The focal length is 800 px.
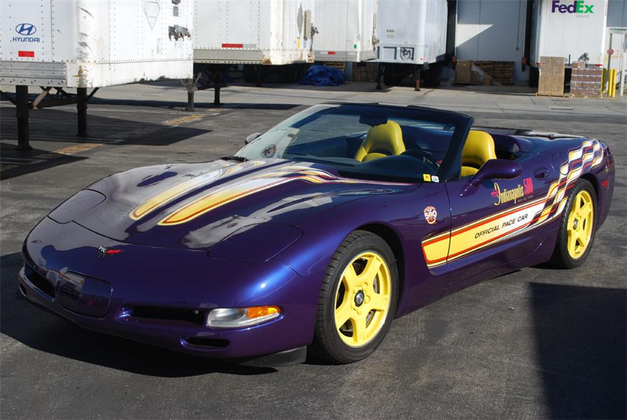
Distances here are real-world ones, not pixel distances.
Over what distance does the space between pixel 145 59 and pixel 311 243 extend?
24.9 feet

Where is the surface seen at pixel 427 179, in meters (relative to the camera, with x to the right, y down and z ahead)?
(0.67, -0.18, 4.72)

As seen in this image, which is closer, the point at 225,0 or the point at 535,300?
the point at 535,300

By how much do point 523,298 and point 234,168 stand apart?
6.91 ft

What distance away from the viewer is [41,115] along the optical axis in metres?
16.8

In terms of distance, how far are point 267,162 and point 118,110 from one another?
14.2 m

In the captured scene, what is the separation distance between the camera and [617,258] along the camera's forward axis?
6.40 metres

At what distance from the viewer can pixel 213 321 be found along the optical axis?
348 cm

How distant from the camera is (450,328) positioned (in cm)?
468

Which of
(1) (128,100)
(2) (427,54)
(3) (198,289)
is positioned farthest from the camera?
(2) (427,54)

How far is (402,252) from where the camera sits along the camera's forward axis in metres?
4.23

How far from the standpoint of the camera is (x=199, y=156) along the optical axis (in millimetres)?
11719

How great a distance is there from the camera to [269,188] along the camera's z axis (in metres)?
4.34

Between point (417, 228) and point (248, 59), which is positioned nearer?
point (417, 228)

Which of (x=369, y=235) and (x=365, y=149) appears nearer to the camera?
(x=369, y=235)

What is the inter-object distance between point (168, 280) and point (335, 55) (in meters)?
18.7

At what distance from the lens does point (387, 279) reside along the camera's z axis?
4145 mm

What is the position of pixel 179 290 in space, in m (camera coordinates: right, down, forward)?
(-0.59, 0.35, 3.51)

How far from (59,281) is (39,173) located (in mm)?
6520

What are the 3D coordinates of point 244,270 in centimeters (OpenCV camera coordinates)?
(-31, 27, 354)

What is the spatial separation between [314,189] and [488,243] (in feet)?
4.21

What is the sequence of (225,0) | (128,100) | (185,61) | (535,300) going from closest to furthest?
1. (535,300)
2. (185,61)
3. (225,0)
4. (128,100)

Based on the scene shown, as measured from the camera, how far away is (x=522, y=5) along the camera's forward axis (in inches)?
1233
